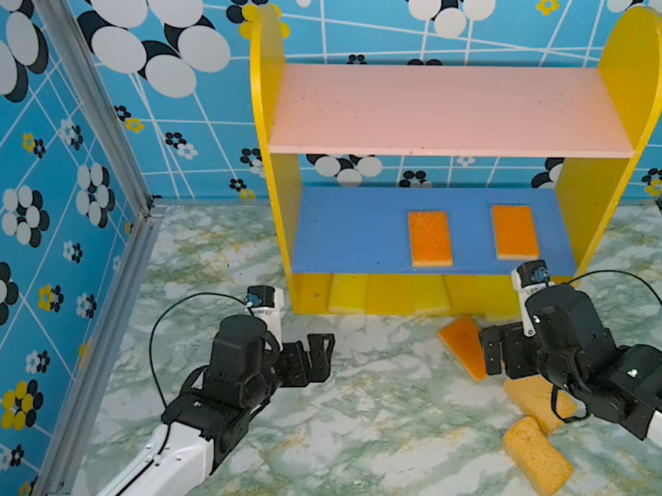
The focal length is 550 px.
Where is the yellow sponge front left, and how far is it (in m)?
(348, 293), 1.054 m
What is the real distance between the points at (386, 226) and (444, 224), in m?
0.104
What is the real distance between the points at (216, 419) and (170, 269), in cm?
58.6
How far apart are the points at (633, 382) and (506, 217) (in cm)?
49.6
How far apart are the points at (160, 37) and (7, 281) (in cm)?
48.0
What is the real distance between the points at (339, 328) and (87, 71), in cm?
65.6
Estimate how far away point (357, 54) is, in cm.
101.0
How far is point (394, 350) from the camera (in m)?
0.998
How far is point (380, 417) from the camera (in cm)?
91.6
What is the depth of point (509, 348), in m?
0.703
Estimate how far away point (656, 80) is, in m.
0.665
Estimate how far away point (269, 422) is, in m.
0.920
